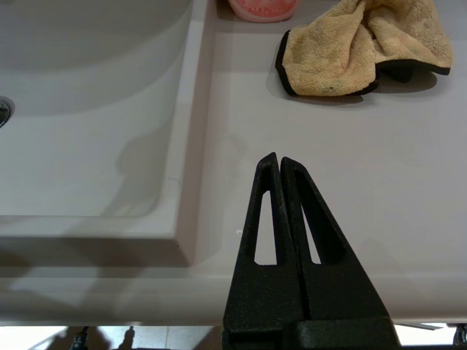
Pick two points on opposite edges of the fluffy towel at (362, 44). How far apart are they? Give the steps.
Physical size ≈ 18.2 cm
Edge pixels: (276, 64), (441, 26)
Size in pixels = √((441 − 276)² + (64 − 26)²) = 169 px
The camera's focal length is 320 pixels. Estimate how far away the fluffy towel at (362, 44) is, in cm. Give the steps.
Depth = focal length × physical size ÷ size in pixels = 320 × 18.2 ÷ 169 = 34.5 cm
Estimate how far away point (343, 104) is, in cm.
35.3
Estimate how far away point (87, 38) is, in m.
0.421
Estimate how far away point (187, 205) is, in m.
0.251
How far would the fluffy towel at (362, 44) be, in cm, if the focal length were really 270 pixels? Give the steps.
Depth = focal length × physical size ÷ size in pixels = 270 × 18.2 ÷ 169 = 29.1 cm
